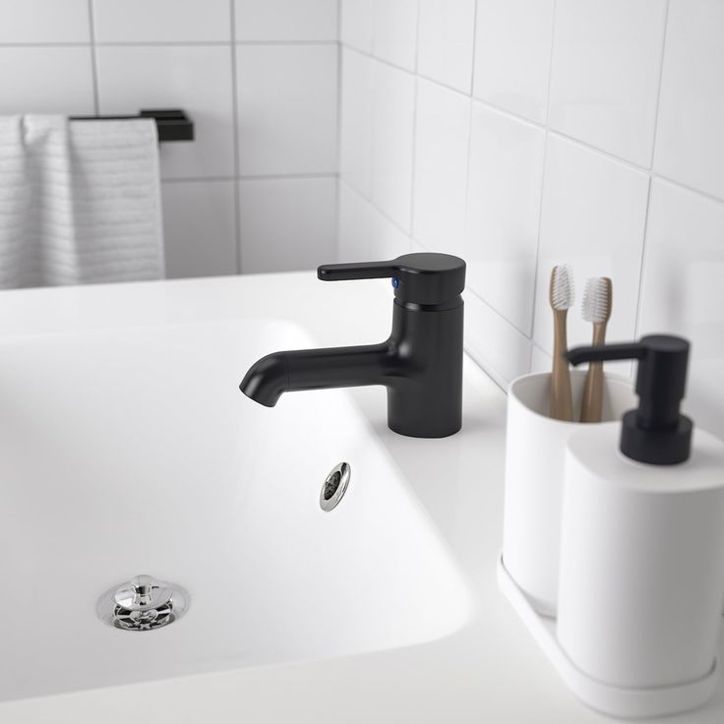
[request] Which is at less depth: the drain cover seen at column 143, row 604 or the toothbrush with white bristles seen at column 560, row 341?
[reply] The toothbrush with white bristles is the nearer one.
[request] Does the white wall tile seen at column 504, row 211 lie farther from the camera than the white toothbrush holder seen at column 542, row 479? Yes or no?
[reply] yes
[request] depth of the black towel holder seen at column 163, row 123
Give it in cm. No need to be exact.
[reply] The depth is 142 centimeters.
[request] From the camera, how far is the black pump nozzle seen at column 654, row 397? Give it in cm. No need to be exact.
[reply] I'd estimate 67 centimeters.
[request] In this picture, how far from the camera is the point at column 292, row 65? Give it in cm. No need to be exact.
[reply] It's about 148 centimeters away.
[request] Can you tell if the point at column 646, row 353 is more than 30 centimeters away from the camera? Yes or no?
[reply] yes
